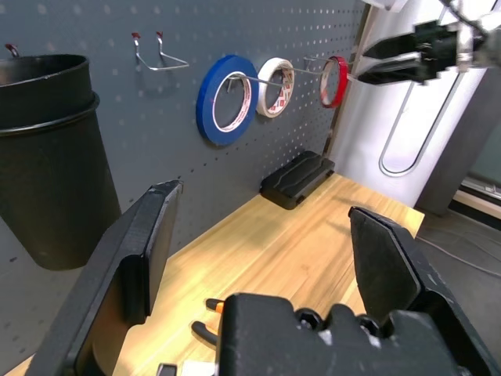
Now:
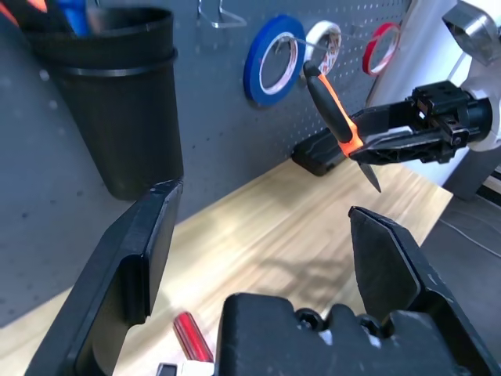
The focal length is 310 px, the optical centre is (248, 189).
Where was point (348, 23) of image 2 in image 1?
[300, 58]
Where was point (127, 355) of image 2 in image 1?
out of view
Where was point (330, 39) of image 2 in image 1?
[284, 74]
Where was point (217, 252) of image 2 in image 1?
[185, 304]
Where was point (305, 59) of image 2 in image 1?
[260, 96]
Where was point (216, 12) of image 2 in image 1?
[157, 57]
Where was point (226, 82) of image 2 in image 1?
[177, 125]
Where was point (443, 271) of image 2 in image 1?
hidden
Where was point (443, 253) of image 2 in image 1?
hidden
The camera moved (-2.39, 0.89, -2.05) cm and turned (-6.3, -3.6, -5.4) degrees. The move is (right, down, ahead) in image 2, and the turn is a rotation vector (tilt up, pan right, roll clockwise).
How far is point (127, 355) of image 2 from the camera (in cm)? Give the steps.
In image 1: out of view, so can't triangulate
Depth by eye ≈ 34.3 cm
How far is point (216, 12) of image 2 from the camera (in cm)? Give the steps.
In image 1: (157, 57)
Lens distortion: small
Corrected for the turn = (157, 57) rotated by (6.3, 3.6, 5.4) degrees = (188, 9)
Shift in x = 188 - 216 = -28 px
Pixels from centre = 188 - 248 = -60 px
Depth = (focal length × move right - pixels from centre × move ahead) / shift = (310 × (-2.39) - (-60) × (-2.05)) / (-28) = (-740.9 - 123) / (-28) = -863.9 / (-28) = 30.9 cm
